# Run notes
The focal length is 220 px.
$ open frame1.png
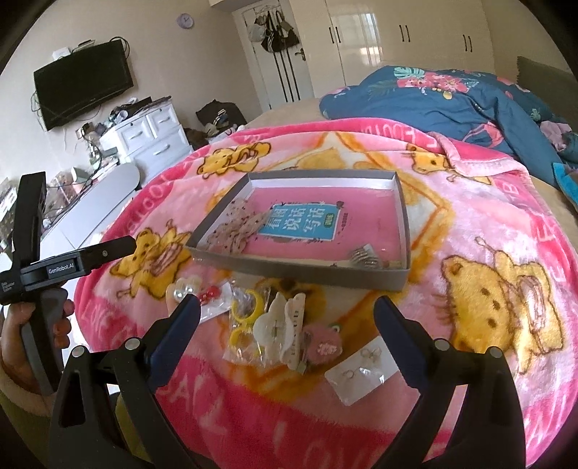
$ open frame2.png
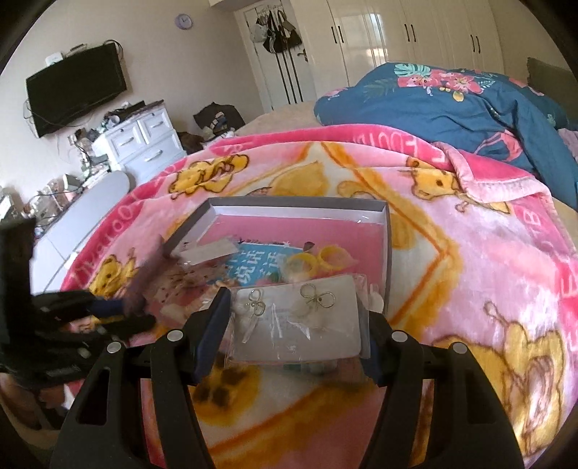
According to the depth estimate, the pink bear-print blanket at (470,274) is 189 mm from the camera.
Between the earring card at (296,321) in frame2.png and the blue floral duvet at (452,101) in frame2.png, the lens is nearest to the earring card.
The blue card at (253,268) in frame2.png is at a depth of 276 mm.
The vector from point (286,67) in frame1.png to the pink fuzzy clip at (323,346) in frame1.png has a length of 3448 mm.
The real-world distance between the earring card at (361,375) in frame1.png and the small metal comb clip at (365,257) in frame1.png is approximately 136 mm.
